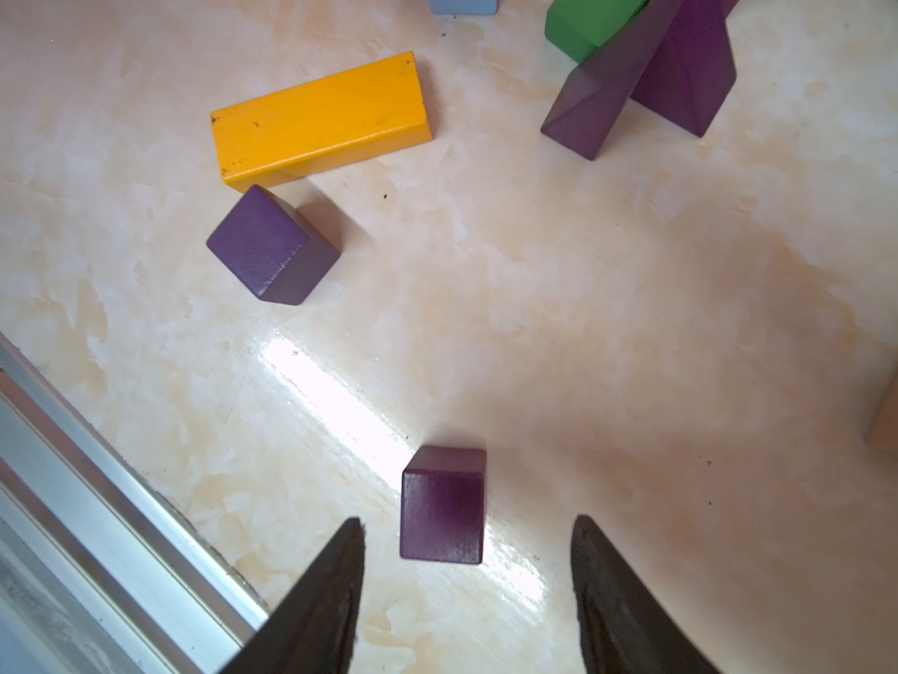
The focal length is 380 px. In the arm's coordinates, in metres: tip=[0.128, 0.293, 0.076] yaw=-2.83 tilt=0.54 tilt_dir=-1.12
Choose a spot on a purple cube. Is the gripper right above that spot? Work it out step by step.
Purple cube: pixel (444, 473)
Spot straight below the gripper: (474, 488)
Error right in the picture ≈ -0.010 m
Error up in the picture ≈ 0.004 m
Picture right, in the arm's axes = (cos(yaw), sin(yaw)) = (cos(-2.83), sin(-2.83)) = (-0.952, -0.307)
Picture up, in the arm's axes = (-sin(yaw), cos(yaw)) = (0.307, -0.952)
Move = error right × picture right + error up × picture up = -0.010 × (-0.952, -0.307) + 0.004 × (0.307, -0.952) = (0.011, -0.001) m
Target = tip + move = (0.128, 0.293) + (0.011, -0.001) = (0.139, 0.292) m
Distance to move = √(0.011² + (-0.001)²) = 0.011 m
Lined up (within 0.02 m)? 0.011 < 0.02, so yes
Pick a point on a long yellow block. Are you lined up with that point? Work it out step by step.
Long yellow block: pixel (354, 115)
Spot straight below the gripper: (474, 488)
Error right in the picture ≈ -0.050 m
Error up in the picture ≈ 0.134 m
Picture right, in the arm's axes = (cos(yaw), sin(yaw)) = (cos(-2.83), sin(-2.83)) = (-0.952, -0.307)
Picture up, in the arm's axes = (-sin(yaw), cos(yaw)) = (0.307, -0.952)
Move = error right × picture right + error up × picture up = -0.050 × (-0.952, -0.307) + 0.134 × (0.307, -0.952) = (0.089, -0.112) m
Target = tip + move = (0.128, 0.293) + (0.089, -0.112) = (0.217, 0.181) m
Distance to move = √(0.089² + (-0.112)²) = 0.143 m
Lined up (within 0.02 m)? 0.143 ≥ 0.02, so no
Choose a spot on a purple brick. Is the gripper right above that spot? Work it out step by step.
Purple brick: pixel (687, 80)
Spot straight below the gripper: (474, 488)
Error right in the picture ≈ 0.078 m
Error up in the picture ≈ 0.137 m
Picture right, in the arm's axes = (cos(yaw), sin(yaw)) = (cos(-2.83), sin(-2.83)) = (-0.952, -0.307)
Picture up, in the arm's axes = (-sin(yaw), cos(yaw)) = (0.307, -0.952)
Move = error right × picture right + error up × picture up = 0.078 × (-0.952, -0.307) + 0.137 × (0.307, -0.952) = (-0.032, -0.154) m
Target = tip + move = (0.128, 0.293) + (-0.032, -0.154) = (0.096, 0.139) m
Distance to move = √((-0.032)² + (-0.154)²) = 0.157 m
Lined up (within 0.02 m)? 0.157 ≥ 0.02, so no
